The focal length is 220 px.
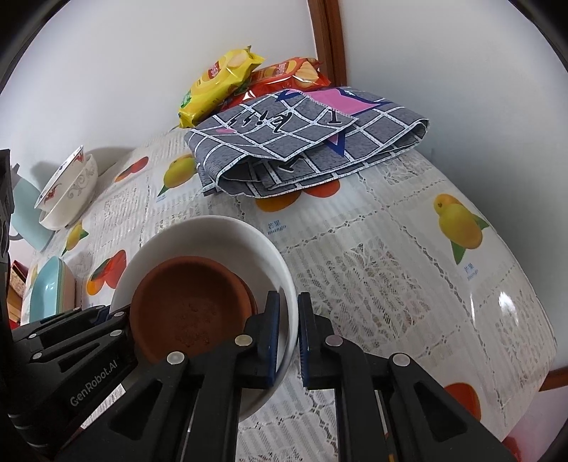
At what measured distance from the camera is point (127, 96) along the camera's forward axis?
0.998ft

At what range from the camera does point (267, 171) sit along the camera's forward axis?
19.9cm

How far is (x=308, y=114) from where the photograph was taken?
0.243 m

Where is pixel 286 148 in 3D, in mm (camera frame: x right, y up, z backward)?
(-2, 92, -201)

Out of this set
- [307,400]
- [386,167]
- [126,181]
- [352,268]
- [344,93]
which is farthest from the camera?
[126,181]

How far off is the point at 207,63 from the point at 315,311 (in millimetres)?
524

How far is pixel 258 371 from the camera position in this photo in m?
0.065

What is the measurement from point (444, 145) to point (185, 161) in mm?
432

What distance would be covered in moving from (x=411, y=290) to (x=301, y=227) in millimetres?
104

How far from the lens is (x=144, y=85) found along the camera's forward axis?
30.9 centimetres

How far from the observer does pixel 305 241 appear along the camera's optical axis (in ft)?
0.592

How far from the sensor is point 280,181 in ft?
0.623

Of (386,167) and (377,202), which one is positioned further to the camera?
(386,167)

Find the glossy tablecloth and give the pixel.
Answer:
(506, 302)

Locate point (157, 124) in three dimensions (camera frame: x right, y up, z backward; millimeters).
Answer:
(-309, 276, -392)

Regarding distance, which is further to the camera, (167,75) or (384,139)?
(167,75)

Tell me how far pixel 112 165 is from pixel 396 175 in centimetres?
60.6

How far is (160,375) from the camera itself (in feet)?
0.177
